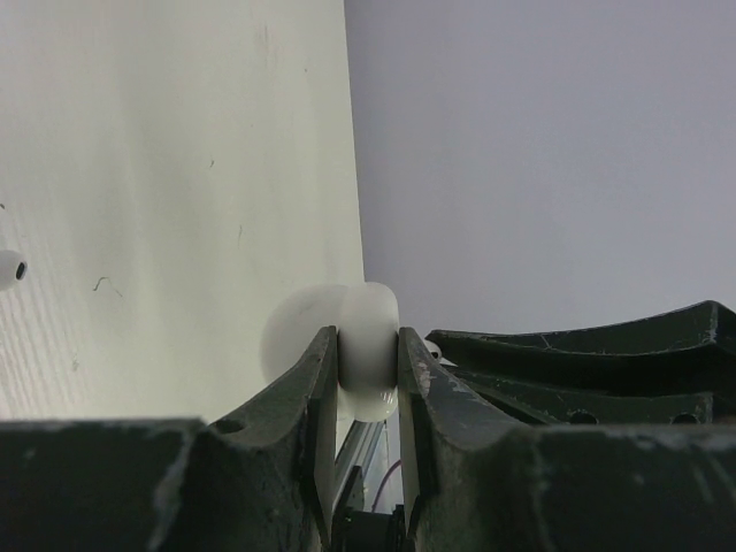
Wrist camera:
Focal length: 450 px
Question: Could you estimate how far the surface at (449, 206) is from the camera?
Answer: 0.718m.

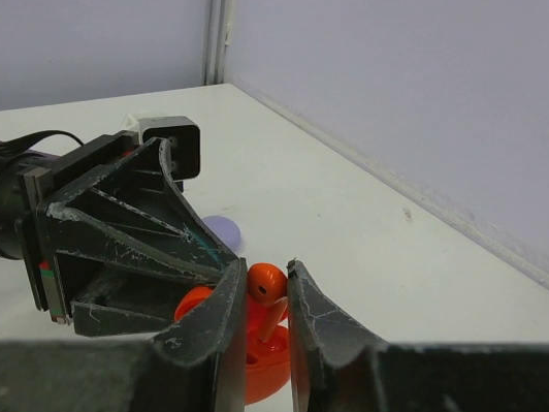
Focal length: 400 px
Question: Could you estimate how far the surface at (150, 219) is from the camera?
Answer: 0.175m.

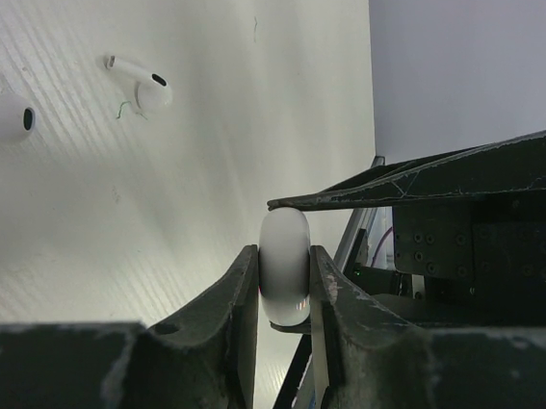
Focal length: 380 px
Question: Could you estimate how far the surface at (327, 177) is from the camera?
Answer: 0.446m.

